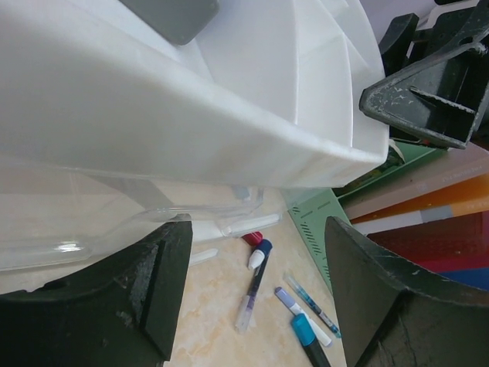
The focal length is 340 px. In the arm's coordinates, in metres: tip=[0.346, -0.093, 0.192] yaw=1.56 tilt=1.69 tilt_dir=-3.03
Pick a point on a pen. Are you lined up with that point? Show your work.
Pen: pixel (285, 297)
Where the gripper would land if lowered vertically: (67, 346)
Gap right in the image ≈ 0.243 m
Gap up in the image ≈ 0.143 m
Image right, in the arm's axes = (cos(yaw), sin(yaw)) = (cos(1.56), sin(1.56)) = (0.011, 1.000)
Image up, in the arm's axes = (-sin(yaw), cos(yaw)) = (-1.000, 0.011)
Move = gap right × image right + gap up × image up = 0.243 × (0.011, 1.000) + 0.143 × (-1.000, 0.011) = (-0.140, 0.245) m
Goal = tip + move = (0.346, -0.093) + (-0.140, 0.245) = (0.206, 0.152) m
Length of the move = √((-0.140)² + 0.245²) = 0.282 m
Lined up (within 0.02 m)? 0.282 ≥ 0.02, so no
